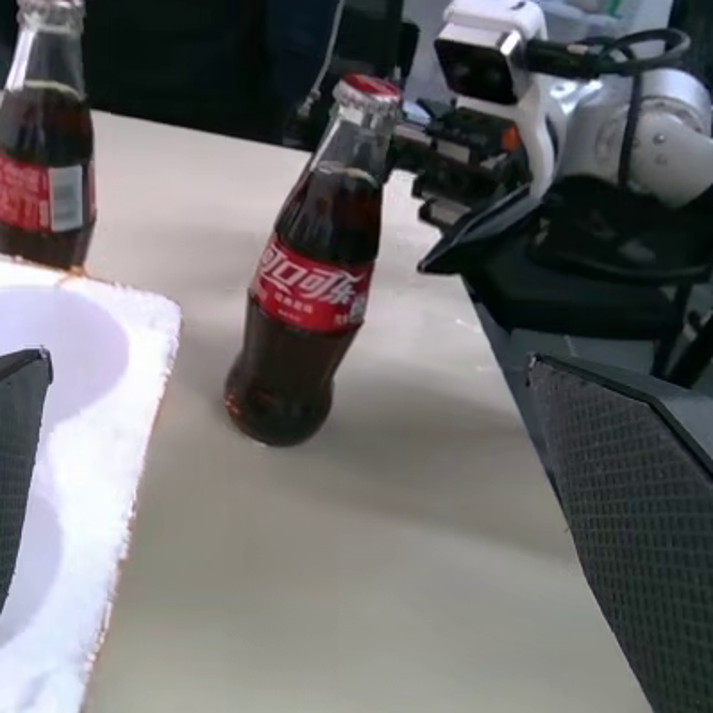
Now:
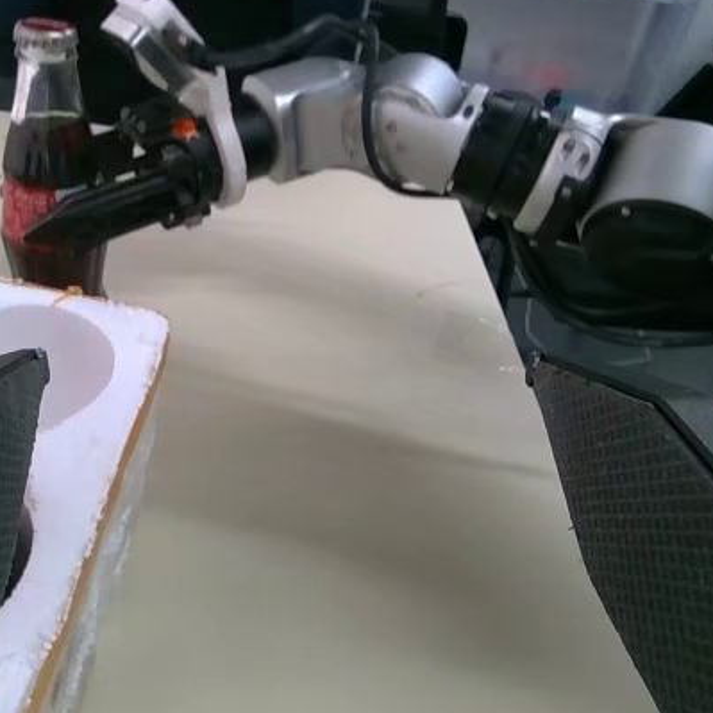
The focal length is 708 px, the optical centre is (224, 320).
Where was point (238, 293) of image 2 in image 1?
[219, 284]
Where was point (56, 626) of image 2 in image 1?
[97, 634]
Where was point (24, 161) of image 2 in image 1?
[17, 134]
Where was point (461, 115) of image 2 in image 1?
moved
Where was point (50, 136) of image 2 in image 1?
[47, 110]
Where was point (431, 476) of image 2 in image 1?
[420, 474]
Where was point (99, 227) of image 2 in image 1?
moved
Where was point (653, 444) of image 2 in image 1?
on the gripper
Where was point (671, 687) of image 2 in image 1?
on the gripper
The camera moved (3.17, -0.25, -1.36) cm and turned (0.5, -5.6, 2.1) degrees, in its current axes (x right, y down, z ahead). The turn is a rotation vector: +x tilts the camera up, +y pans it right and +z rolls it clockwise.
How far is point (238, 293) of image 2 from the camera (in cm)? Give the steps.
Same point in image 1: (219, 284)
Lens distortion: small
Corrected for the turn = (219, 284) rotated by (-0.5, 5.6, -2.1) degrees = (287, 289)
Disparity in x = 287 - 238 = 49 px
Pixels from centre = 287 - 224 = 63 px
Depth = (focal length · move right - pixels from centre · move ahead) / disparity = (708 · 3.17 - 63 · (-1.36)) / 49 = (2244.36 - (-85.68)) / 49 = 2330.04 / 49 = 47.6 cm
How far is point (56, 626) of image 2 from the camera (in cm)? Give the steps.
Same point in image 1: (97, 634)
Lens distortion: small
Corrected for the turn = (97, 634) rotated by (-0.5, 5.6, -2.1) degrees = (179, 641)
Disparity in x = 179 - 56 = 123 px
Pixels from centre = 179 - 224 = -45 px
Depth = (focal length · move right - pixels from centre · move ahead) / disparity = (708 · 3.17 - (-45) · (-1.36)) / 123 = (2244.36 - 61.2) / 123 = 2183.16 / 123 = 17.7 cm
